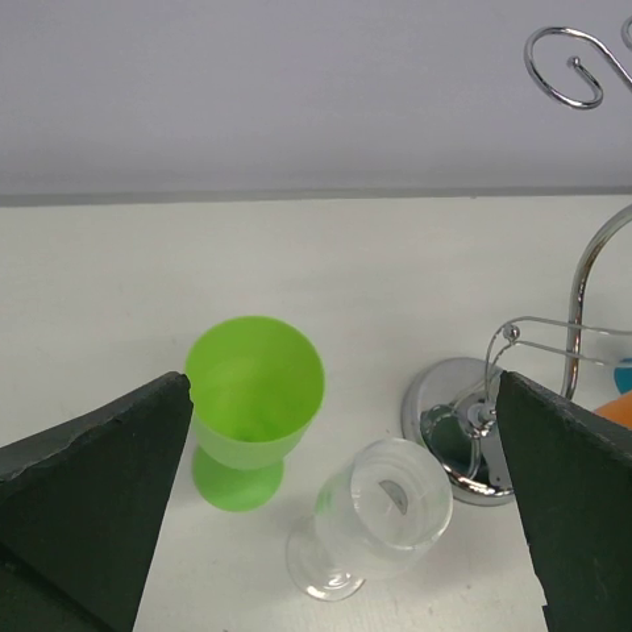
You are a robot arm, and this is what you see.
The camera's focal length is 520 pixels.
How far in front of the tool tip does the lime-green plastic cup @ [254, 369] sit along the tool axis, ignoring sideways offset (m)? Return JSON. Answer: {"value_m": 0.120}
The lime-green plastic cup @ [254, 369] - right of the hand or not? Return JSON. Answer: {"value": false}
